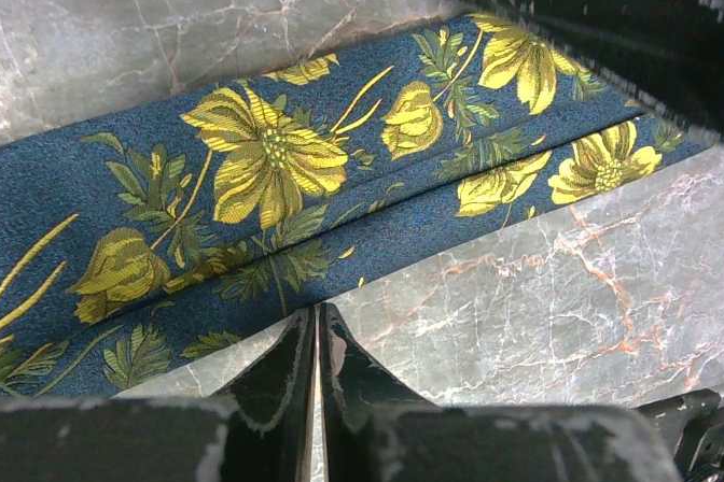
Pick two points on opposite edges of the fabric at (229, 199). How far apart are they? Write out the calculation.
Actual span ~ 6.7 cm
Edge pixels: (186, 94), (278, 317)
Apparent span = sqrt((278 - 186)**2 + (317 - 94)**2) = 241 px
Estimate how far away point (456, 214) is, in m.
0.153
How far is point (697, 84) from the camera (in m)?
0.097
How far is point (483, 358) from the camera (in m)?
0.190
